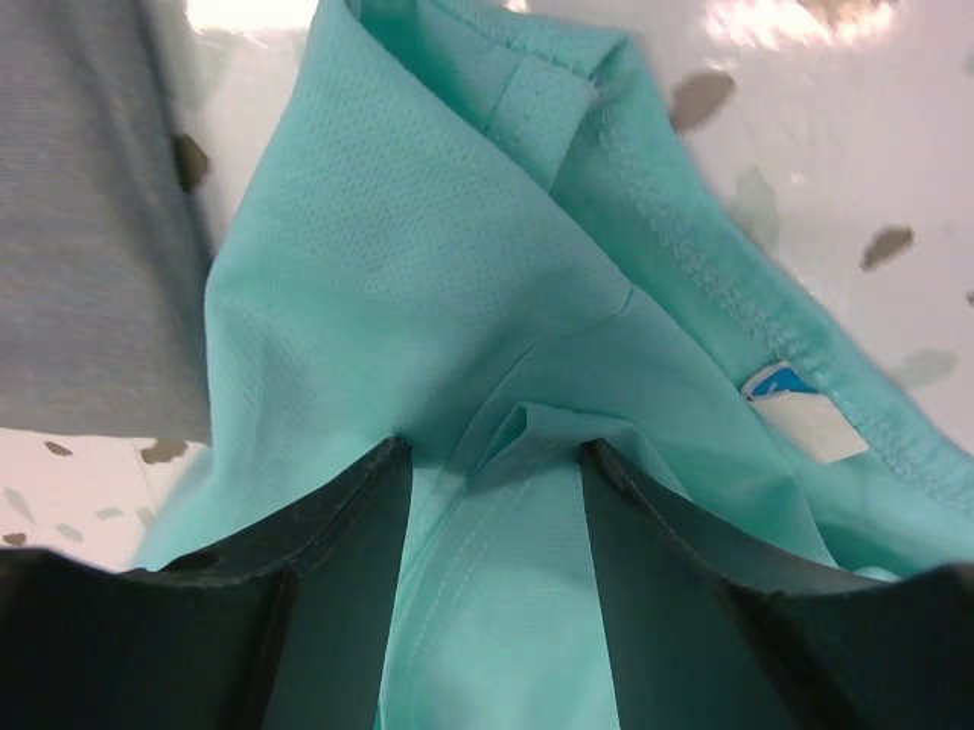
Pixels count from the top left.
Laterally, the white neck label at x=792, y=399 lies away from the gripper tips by 2.7 inches right.
